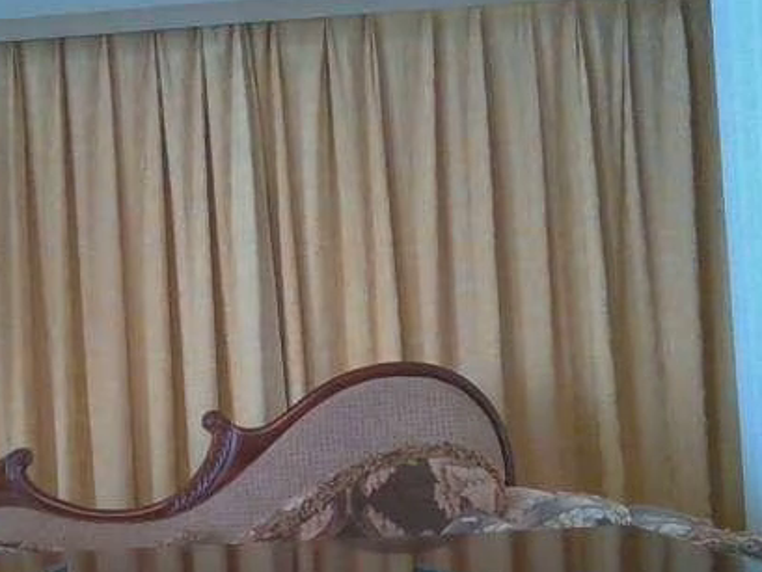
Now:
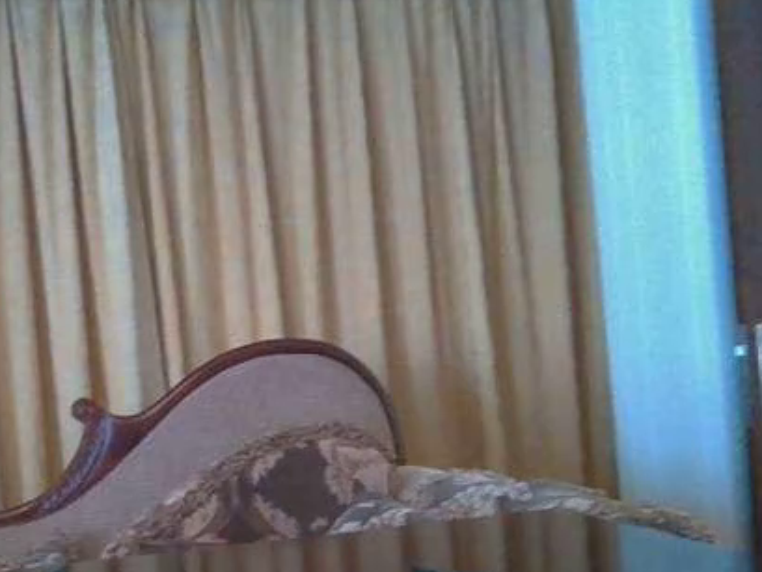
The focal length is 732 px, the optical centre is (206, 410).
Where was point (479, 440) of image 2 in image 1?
[599, 465]
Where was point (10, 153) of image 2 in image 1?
[153, 187]
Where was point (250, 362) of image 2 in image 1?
[367, 383]
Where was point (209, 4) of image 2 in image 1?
[341, 45]
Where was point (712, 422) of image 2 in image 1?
out of view
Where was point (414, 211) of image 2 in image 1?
[537, 238]
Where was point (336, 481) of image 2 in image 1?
[444, 497]
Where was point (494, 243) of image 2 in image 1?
[620, 270]
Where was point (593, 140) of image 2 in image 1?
[727, 170]
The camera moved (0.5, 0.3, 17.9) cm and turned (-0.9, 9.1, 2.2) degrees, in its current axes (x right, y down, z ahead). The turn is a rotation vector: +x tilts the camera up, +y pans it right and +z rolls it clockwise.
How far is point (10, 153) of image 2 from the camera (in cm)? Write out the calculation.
In image 1: (153, 187)
Lens distortion: small
Without the rotation = (153, 187) rotated by (0.9, -9.1, -2.2) degrees = (24, 173)
Shift in y = 173 − 153 = 20 px
Pixels from centre = 173 − 410 = -237 px
Depth = (focal length × move down − pixels from centre × move ahead) ÷ shift = (732 × 0.3 − (-237) × 17.9) ÷ 20 = (219.6 − (-4242.3)) ÷ 20 = 4461.9 ÷ 20 = 223.1 cm
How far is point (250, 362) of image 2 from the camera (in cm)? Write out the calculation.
In image 1: (367, 383)
Lens distortion: small
Without the rotation = (367, 383) rotated by (0.9, -9.1, -2.2) degrees = (247, 368)
Shift in y = 368 − 362 = 6 px, too small to triangulate
Depth ≈ 183.9 cm
